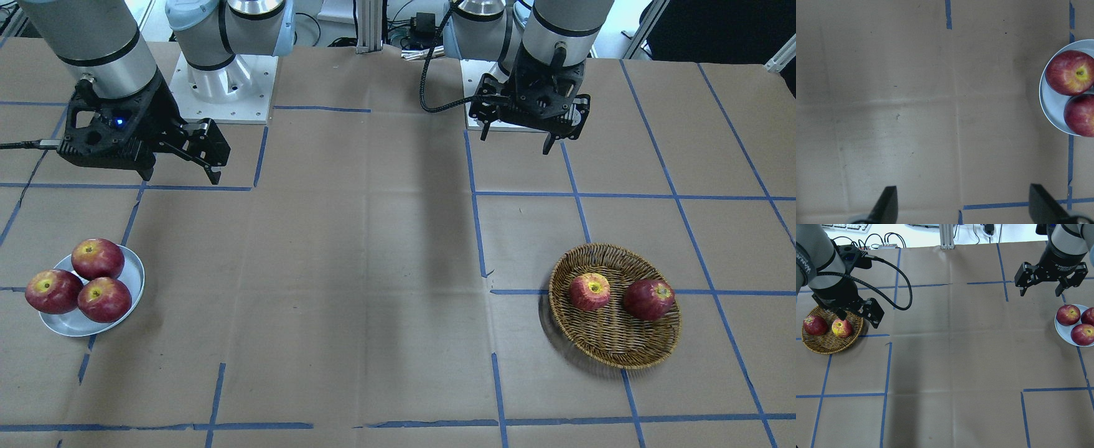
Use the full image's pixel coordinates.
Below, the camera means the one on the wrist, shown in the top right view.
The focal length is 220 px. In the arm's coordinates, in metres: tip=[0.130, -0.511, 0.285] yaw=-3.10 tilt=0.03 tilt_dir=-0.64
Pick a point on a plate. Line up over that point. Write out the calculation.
Plate: pixel (1049, 110)
Spot straight below the gripper: (955, 130)
Error right in the picture: about 0.188 m
Error up in the picture: about 0.038 m
Picture right, in the arm's axes = (cos(yaw), sin(yaw)) = (cos(-3.10), sin(-3.10)) = (-0.999, -0.042)
Picture up, in the arm's axes = (-sin(yaw), cos(yaw)) = (0.042, -0.999)
Move = error right * picture right + error up * picture up = 0.188 * (-0.999, -0.042) + 0.038 * (0.042, -0.999) = (-0.186, -0.046) m
Target = tip + move = (0.130, -0.511) + (-0.186, -0.046) = (-0.056, -0.557) m
Distance to move = sqrt((-0.186)^2 + (-0.046)^2) = 0.192 m
Lined up before the move (within 0.02 m)? 0.192 >= 0.02, so no
